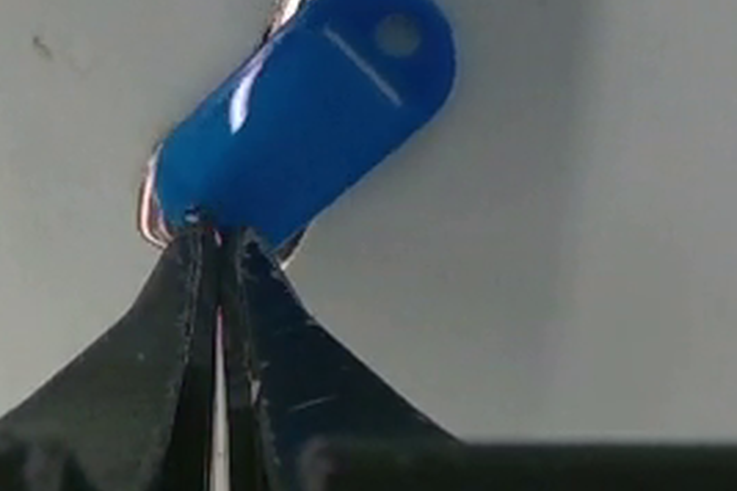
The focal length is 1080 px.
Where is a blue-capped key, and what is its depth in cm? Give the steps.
Location: (357, 73)
Edges: (251, 59), (361, 176)
Span in pixels = √((361 − 251)² + (176 − 59)²) = 161 px
Actual span ≈ 2.1 cm
Depth = focal length × actual span / span in pixels = 1080 × 2.1 / 161 = 14.1 cm
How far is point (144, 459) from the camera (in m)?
0.07
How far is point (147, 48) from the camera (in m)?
0.15
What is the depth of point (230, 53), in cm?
15.1
